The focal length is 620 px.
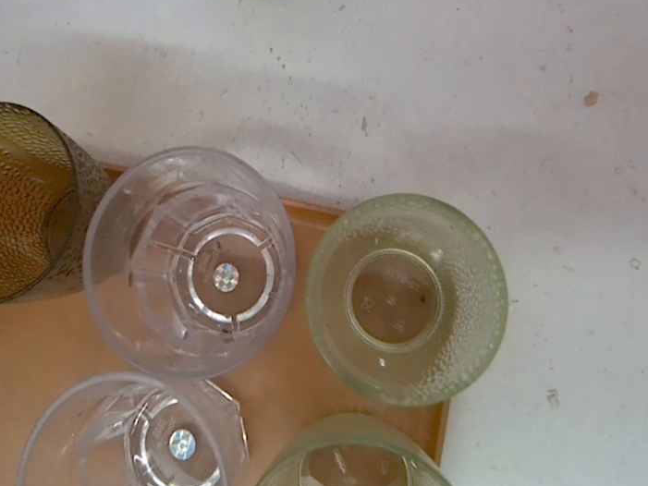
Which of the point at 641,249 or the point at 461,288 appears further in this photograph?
the point at 641,249

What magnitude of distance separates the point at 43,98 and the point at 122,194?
14.3 centimetres

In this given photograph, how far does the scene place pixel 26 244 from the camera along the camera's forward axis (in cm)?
29.1

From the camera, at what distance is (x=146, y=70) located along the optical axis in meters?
0.337

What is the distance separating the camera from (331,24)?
333 millimetres

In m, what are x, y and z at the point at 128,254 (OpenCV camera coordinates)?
(-0.087, 0.005, 0.263)

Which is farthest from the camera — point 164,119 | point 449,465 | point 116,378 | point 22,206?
point 164,119

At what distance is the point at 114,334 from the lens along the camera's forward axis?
0.234m

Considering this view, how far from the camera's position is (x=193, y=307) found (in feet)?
1.030

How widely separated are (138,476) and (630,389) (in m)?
0.234

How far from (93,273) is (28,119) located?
0.218ft

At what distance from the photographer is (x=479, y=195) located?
32.1 cm

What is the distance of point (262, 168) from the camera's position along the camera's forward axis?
1.075ft

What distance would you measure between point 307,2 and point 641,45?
0.167m

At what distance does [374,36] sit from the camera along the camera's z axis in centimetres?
33.1

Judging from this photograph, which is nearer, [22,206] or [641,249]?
[22,206]

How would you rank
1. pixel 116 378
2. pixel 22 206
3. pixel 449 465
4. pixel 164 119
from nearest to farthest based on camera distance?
pixel 116 378
pixel 22 206
pixel 449 465
pixel 164 119

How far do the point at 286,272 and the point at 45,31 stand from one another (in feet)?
0.720

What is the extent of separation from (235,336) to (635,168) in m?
0.208

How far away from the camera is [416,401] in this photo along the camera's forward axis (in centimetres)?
23.5

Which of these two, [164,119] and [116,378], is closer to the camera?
[116,378]

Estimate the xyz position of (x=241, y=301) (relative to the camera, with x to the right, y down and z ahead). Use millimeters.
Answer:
(-44, 27, 315)

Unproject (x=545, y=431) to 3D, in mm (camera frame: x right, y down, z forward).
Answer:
(100, 81, 310)
